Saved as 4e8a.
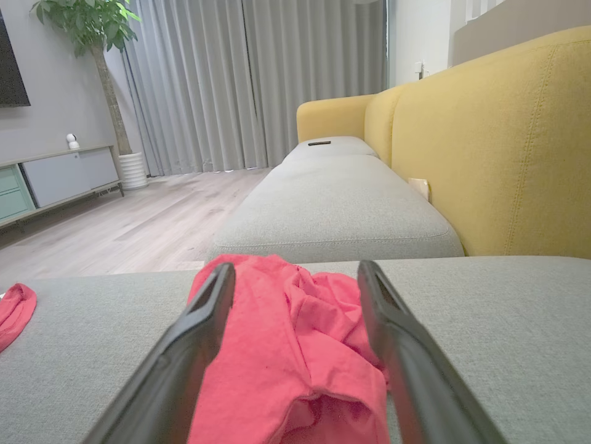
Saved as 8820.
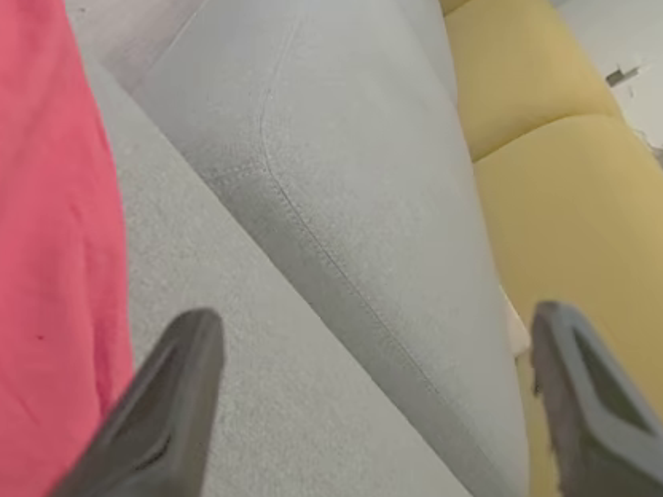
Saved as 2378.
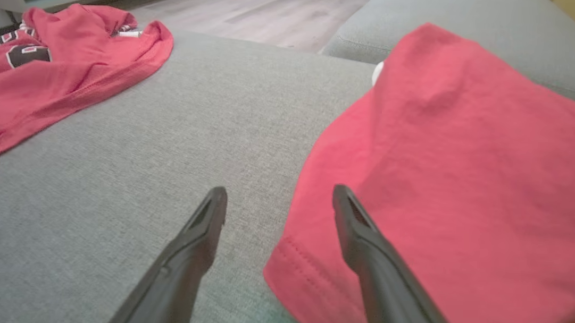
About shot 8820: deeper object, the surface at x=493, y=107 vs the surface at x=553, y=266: surface at x=493, y=107
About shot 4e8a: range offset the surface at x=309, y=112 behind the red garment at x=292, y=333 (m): 2.67
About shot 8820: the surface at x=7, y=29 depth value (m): 0.22
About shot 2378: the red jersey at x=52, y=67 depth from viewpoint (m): 0.24
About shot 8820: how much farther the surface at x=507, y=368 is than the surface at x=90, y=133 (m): 0.76
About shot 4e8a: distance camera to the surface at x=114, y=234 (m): 1.90
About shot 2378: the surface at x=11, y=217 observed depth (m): 0.15
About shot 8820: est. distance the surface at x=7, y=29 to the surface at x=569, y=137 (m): 1.55
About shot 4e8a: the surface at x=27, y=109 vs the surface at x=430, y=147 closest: surface at x=430, y=147
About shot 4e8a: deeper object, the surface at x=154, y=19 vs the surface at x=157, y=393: surface at x=154, y=19
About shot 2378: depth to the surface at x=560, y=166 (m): 0.11
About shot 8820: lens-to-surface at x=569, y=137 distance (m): 1.64
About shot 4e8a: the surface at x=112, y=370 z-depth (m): 0.26
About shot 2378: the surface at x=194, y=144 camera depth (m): 0.19
